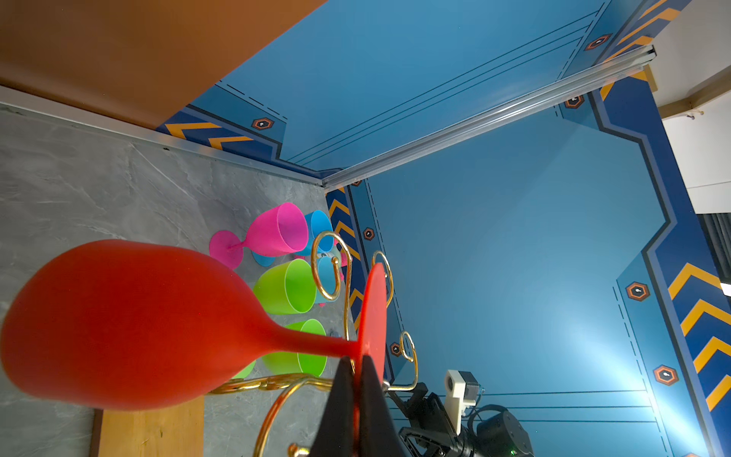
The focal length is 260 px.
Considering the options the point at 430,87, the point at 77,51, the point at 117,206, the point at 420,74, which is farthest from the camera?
the point at 430,87

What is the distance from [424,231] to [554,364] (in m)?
0.501

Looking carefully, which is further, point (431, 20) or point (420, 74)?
point (420, 74)

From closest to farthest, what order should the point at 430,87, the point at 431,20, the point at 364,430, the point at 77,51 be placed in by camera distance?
the point at 364,430, the point at 77,51, the point at 431,20, the point at 430,87

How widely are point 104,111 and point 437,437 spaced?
0.699m

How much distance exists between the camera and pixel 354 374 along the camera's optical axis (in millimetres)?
83

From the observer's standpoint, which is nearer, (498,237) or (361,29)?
(361,29)

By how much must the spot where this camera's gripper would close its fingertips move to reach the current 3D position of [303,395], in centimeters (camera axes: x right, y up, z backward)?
(-12.3, -32.2, -50.5)

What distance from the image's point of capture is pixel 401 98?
58.2cm

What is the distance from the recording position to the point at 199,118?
1.525ft

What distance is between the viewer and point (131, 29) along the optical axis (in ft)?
0.948

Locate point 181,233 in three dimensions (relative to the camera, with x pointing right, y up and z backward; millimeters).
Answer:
(-298, -15, -438)

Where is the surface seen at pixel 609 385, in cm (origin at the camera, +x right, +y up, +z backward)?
(66.8, -39.8, -67.5)

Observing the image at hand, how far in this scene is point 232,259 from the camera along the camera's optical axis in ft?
1.684

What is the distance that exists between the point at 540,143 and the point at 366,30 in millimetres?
628

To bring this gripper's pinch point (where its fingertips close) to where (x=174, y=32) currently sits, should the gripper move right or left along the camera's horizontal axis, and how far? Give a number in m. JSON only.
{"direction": "left", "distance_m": 0.215}

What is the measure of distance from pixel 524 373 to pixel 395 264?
476 mm

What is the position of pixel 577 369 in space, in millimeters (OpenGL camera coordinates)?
(607, -372, -702)

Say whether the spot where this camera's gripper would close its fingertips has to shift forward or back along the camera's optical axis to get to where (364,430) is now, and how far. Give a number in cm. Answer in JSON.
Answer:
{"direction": "back", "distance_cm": 3.1}

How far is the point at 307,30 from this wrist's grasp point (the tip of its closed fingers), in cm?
40.5

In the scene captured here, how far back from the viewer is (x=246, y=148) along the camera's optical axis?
612 millimetres

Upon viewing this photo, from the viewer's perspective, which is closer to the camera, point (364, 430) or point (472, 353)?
point (364, 430)

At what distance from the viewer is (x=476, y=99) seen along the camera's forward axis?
679 millimetres

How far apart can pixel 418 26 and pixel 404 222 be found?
1.886 ft

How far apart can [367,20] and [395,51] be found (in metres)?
0.089

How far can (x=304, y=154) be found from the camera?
735 millimetres

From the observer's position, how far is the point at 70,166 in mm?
330
